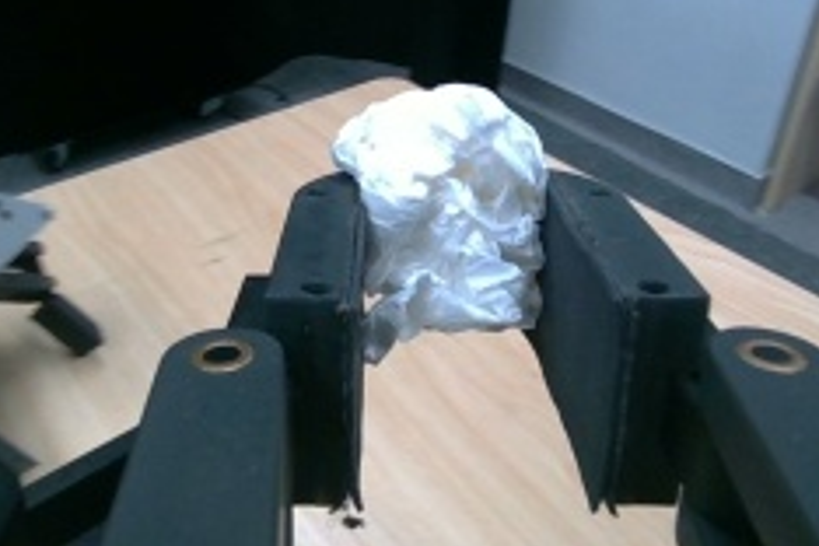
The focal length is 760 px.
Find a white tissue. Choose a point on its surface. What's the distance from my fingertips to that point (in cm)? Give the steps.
Where the fingertips would meet: pixel (447, 229), depth ≈ 11.2 cm
White tissue: pixel (435, 152), depth ≈ 9.8 cm
Forward = object depth − fingertip depth = 9.8 − 11.2 = -1.4 cm
Right of the fingertips ≈ -0.3 cm
Down from the fingertips ≈ -1.1 cm
Total distance = √(forward² + right² + down²) = √((-1.4)² + (-0.3)² + (-1.1)²) = 1.8 cm
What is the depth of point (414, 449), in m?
0.40
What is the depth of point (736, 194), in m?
1.64
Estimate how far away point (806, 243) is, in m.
1.51
